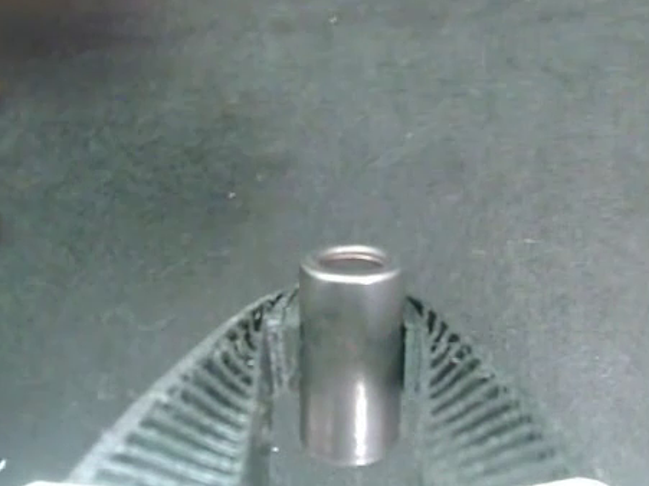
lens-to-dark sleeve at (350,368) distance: 11.8 cm
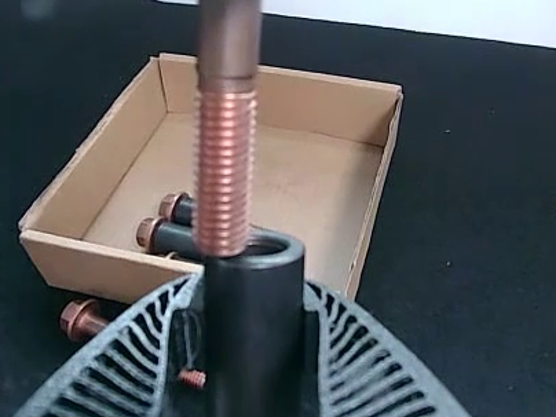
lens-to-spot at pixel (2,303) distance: 31.6 cm
